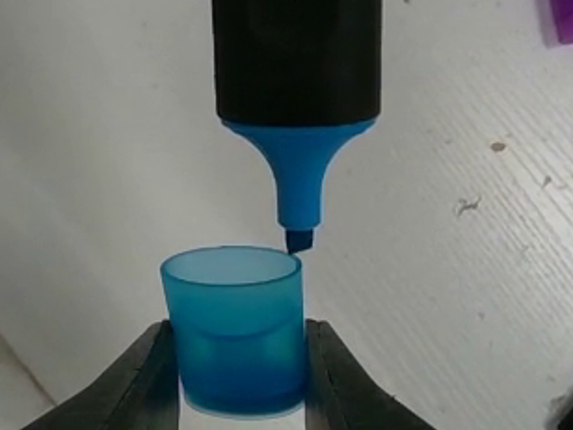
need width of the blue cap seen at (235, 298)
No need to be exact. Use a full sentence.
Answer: The span of the blue cap seen at (235, 298) from edge to edge is 1 inch.
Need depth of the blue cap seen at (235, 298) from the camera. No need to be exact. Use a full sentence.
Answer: The blue cap seen at (235, 298) sits 5 inches from the camera.
